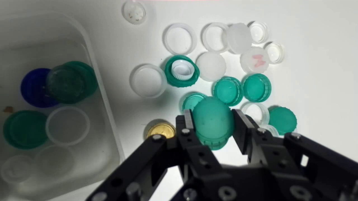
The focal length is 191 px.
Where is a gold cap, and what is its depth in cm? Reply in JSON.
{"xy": [163, 129], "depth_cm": 23.4}
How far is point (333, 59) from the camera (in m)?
0.309
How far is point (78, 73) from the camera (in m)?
0.187
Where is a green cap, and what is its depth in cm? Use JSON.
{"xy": [213, 123], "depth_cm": 15.5}
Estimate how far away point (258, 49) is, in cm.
26.4
